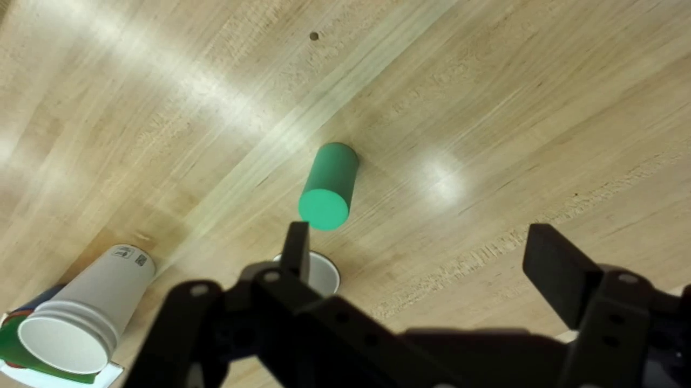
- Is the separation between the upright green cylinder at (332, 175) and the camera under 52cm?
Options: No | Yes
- Yes
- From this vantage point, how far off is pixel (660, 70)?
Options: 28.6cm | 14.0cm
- 28.6cm
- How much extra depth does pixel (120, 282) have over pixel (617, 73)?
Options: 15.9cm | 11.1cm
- 11.1cm
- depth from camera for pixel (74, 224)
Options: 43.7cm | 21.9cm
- 43.7cm
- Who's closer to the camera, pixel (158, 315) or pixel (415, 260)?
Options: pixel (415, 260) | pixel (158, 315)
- pixel (158, 315)
